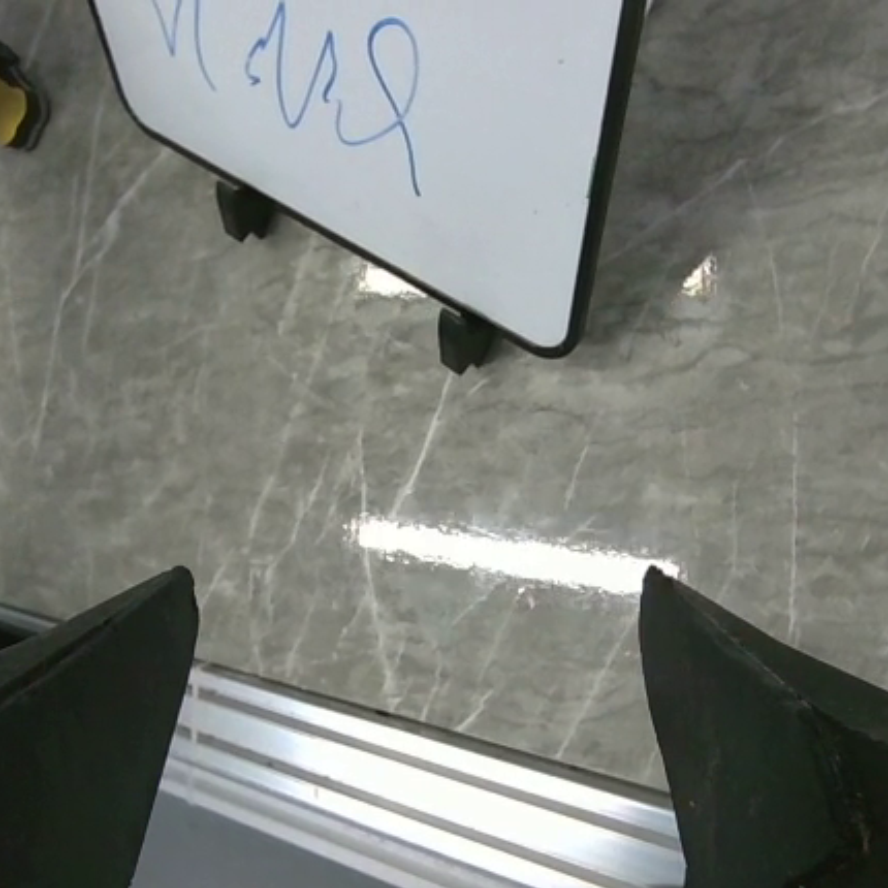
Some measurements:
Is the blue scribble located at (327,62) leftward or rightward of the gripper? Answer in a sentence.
To grasp the blue scribble located at (327,62), the jaws have to slide left.
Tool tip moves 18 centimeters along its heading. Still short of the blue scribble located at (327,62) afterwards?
Yes
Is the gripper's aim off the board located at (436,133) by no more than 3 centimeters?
Yes
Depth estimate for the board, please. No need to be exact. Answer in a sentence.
The board appears at a camera distance of 30 centimeters.
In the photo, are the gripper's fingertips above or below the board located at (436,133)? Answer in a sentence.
In the photo, the gripper's fingertips are below the board located at (436,133).
